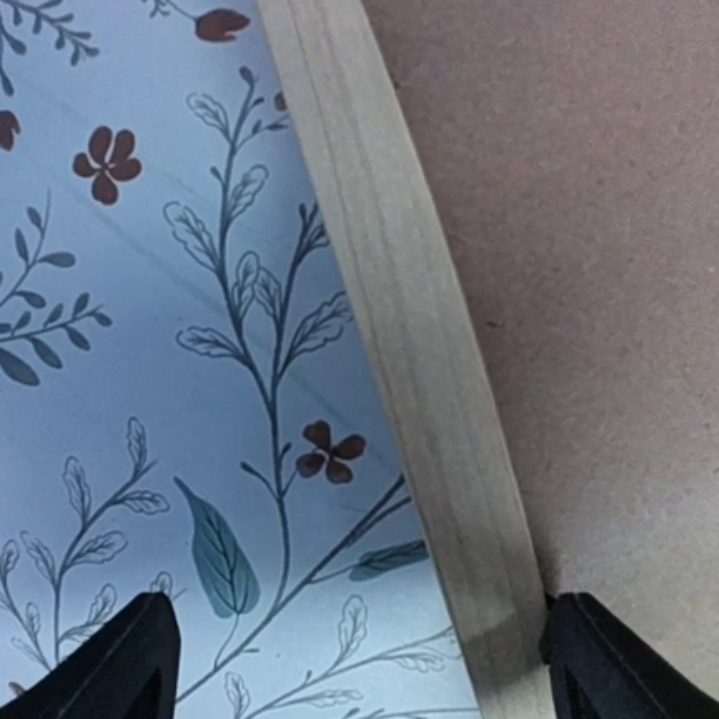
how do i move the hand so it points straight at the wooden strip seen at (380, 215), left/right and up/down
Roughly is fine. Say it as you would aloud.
right: zero centimetres, up: seven centimetres
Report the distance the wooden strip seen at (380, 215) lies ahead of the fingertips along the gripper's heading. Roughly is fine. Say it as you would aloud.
three centimetres
